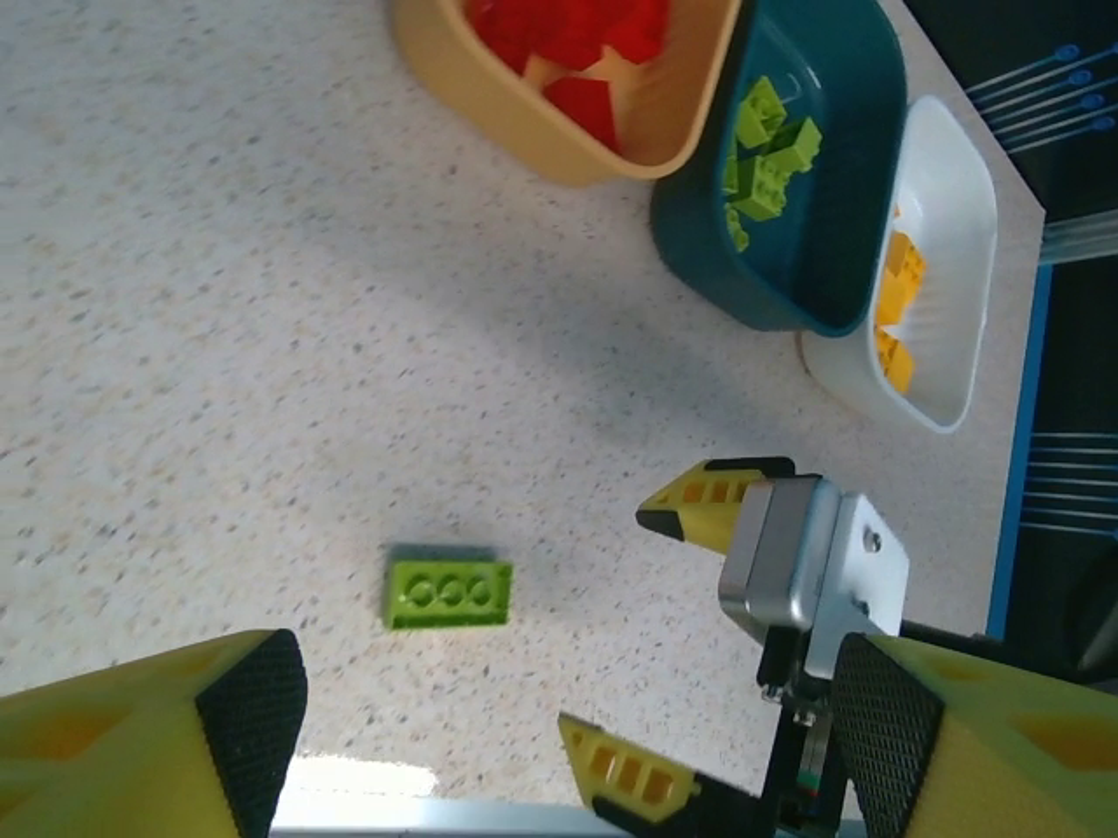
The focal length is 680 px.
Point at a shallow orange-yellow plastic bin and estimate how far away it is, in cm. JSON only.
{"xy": [661, 96], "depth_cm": 38.5}
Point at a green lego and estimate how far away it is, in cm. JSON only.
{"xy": [428, 594], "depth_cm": 32.1}
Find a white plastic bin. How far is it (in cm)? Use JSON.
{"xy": [945, 187], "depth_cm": 58.1}
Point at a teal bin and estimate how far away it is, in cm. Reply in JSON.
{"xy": [828, 53], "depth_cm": 49.7}
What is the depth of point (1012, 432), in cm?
75.7
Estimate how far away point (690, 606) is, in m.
0.44
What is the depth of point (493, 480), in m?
0.35
